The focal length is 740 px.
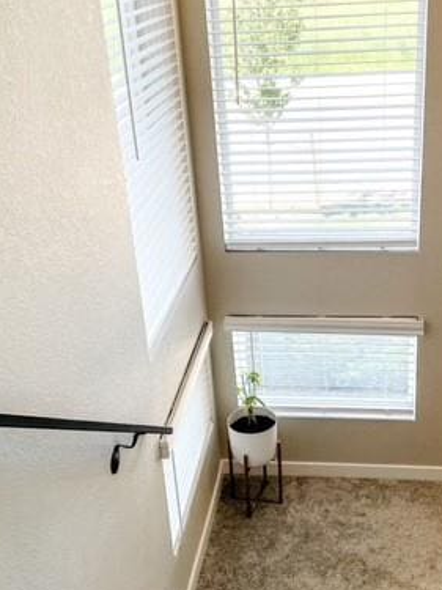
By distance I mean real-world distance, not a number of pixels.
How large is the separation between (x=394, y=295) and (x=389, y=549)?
4.05 ft

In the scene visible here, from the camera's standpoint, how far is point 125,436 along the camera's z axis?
2.37 m

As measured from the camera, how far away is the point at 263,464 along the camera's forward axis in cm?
381

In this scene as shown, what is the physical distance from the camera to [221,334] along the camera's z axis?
379cm

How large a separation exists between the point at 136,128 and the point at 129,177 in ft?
0.60

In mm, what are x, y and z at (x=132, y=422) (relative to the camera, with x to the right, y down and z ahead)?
(-281, 408, 2407)

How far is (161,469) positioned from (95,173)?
125 centimetres

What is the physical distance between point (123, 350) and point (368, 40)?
1.71 m

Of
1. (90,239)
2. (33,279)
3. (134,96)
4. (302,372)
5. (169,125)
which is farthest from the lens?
(302,372)

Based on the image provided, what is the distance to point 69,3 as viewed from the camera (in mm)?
1855

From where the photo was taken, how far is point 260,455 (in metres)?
3.68

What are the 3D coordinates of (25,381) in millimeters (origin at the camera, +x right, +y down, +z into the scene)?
(-421, 187, 1636)

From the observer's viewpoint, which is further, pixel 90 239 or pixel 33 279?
pixel 90 239

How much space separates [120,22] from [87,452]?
132cm

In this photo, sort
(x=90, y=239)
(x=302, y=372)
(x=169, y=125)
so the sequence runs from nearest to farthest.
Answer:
(x=90, y=239) < (x=169, y=125) < (x=302, y=372)

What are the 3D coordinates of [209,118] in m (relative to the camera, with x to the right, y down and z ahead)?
(-0.05, -0.79, 3.30)

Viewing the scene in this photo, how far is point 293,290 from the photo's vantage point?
3.61m

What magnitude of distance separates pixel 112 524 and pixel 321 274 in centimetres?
172

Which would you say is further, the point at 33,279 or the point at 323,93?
the point at 323,93

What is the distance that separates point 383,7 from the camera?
9.76ft

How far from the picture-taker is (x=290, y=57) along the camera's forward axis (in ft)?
10.3

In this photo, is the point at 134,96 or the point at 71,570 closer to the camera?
the point at 71,570

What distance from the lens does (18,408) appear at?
1.61 meters
